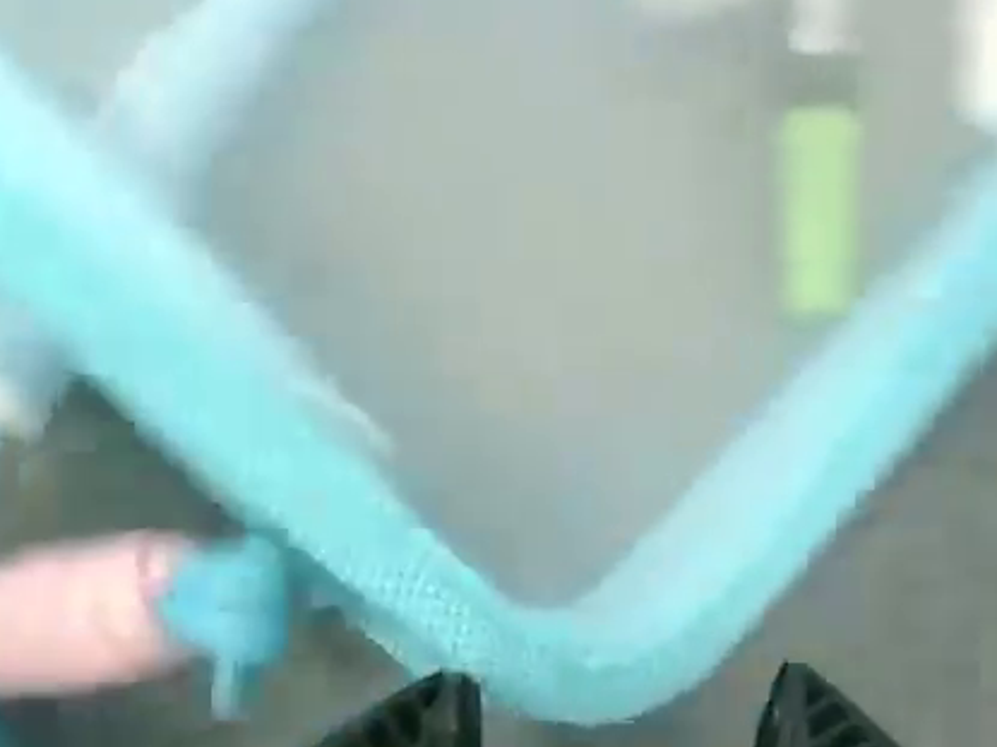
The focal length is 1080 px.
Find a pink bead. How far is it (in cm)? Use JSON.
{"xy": [58, 618], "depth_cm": 12.6}
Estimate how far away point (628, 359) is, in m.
0.145
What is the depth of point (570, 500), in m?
0.145
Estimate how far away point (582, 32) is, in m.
0.142
